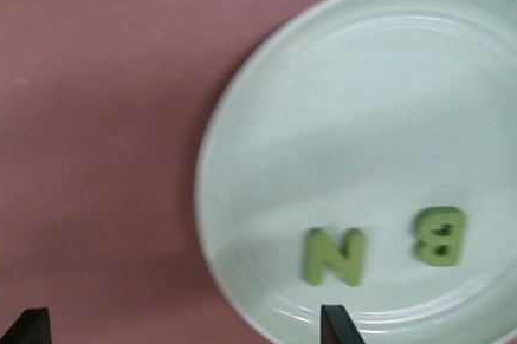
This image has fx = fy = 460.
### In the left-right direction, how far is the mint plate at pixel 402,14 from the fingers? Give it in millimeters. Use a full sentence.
Lining my fingers up with the mint plate at pixel 402,14 takes a sideways move of 97 millimeters to the right.

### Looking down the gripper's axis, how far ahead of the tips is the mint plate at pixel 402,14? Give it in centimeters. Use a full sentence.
The approach depth from the fingertips to the mint plate at pixel 402,14 is about 5.8 centimeters.

